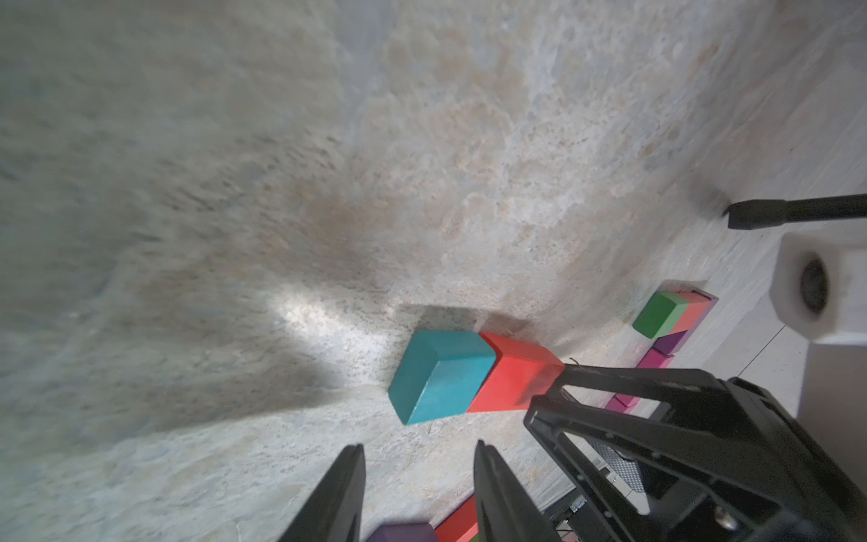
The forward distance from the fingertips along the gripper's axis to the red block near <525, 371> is 0.04 metres.
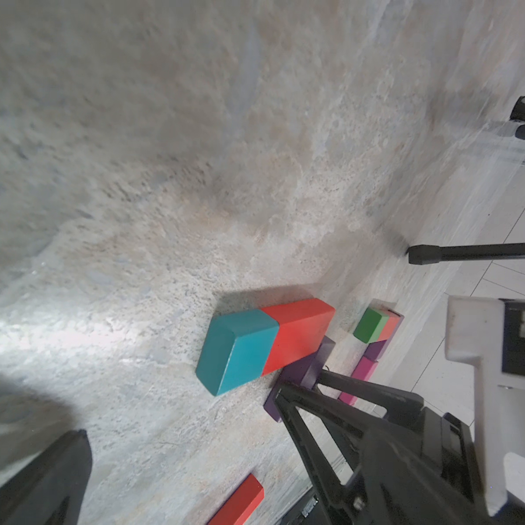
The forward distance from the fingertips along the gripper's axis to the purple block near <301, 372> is 0.08 metres.
